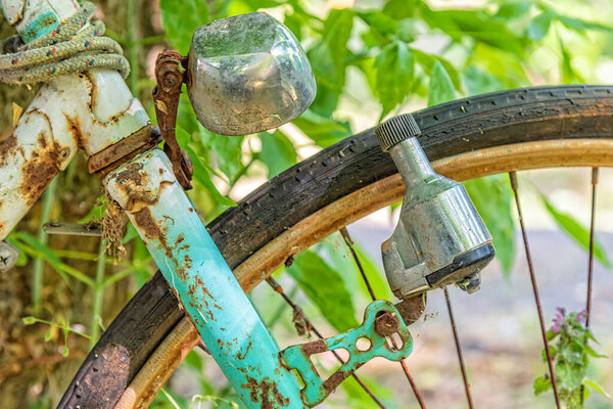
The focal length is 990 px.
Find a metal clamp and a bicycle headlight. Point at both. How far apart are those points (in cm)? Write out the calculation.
Metal clamp: pixel (170, 111), depth ≈ 66.2 cm
Bicycle headlight: pixel (247, 75), depth ≈ 62.4 cm
Difference across the image ≈ 5.8 cm
Depth difference = 66.2 - 62.4 = 3.8 cm
Distance = √(difference across the image² + depth difference²) = √(5.8² + 3.8²) = 6.9 cm
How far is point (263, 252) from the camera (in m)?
0.74
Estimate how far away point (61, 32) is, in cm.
67.9
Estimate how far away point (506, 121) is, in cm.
73.9
